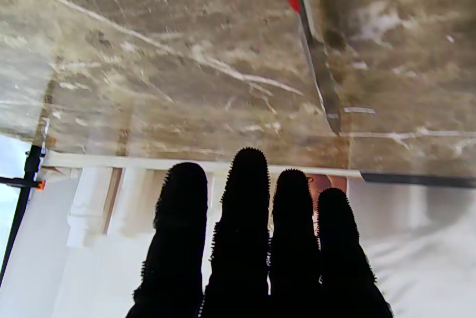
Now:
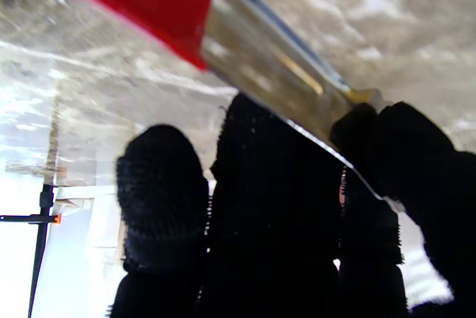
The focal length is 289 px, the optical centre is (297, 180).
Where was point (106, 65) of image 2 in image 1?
[169, 45]
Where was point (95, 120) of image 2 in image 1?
[132, 87]
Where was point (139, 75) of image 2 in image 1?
[191, 56]
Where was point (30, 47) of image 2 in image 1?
[121, 24]
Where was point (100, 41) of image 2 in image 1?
[176, 28]
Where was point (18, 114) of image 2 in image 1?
[70, 73]
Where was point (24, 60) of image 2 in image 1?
[108, 32]
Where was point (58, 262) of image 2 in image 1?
[37, 227]
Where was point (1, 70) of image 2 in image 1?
[84, 36]
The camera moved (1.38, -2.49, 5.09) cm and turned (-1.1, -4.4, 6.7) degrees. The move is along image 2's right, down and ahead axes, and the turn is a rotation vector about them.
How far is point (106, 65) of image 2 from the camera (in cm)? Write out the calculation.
Same point in image 1: (169, 45)
Lens distortion: small
Corrected for the turn = (169, 45) rotated by (1.1, 4.4, -6.7) degrees = (179, 57)
Disparity in x = 179 - 106 = 73 px
Pixels from centre = 179 - 297 = -118 px
Depth = (focal length · move right - pixels from centre · move ahead) / disparity = (289 · 1.38 - (-118) · 5.09) / 73 = (398.82 - (-600.62)) / 73 = 999.44 / 73 = 13.7 cm
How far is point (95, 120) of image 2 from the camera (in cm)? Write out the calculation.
Same point in image 1: (132, 87)
Lens distortion: small
Corrected for the turn = (132, 87) rotated by (1.1, 4.4, -6.7) degrees = (150, 103)
Disparity in x = 150 - 95 = 55 px
Pixels from centre = 150 - 297 = -147 px
Depth = (focal length · move right - pixels from centre · move ahead) / disparity = (289 · 1.38 - (-147) · 5.09) / 55 = (398.82 - (-748.23)) / 55 = 1147.05 / 55 = 20.9 cm
